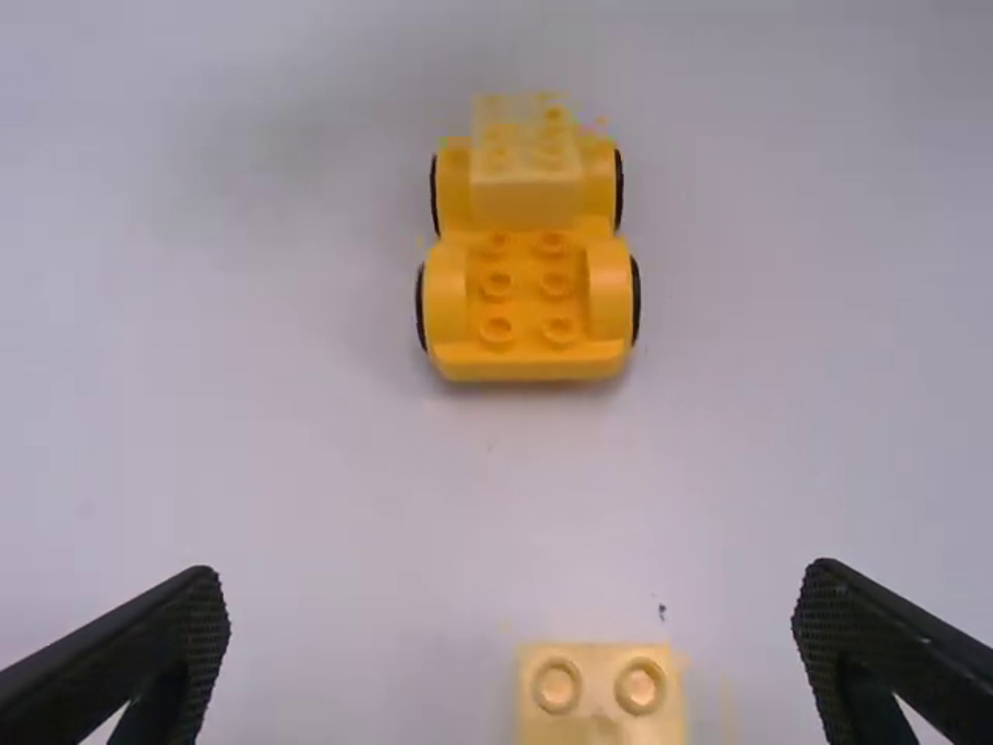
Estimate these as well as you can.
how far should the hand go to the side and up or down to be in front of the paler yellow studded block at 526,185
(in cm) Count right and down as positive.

[+0.4, -4.6]

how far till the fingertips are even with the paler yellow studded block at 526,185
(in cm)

10.7

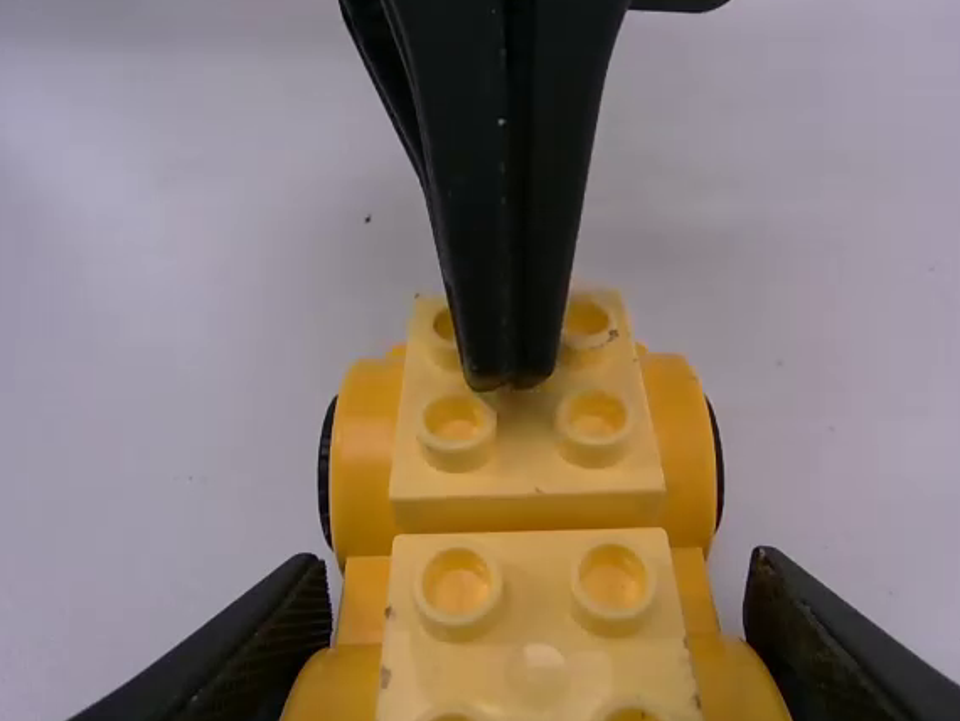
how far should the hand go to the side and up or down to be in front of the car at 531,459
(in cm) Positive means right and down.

[+0.0, -2.5]

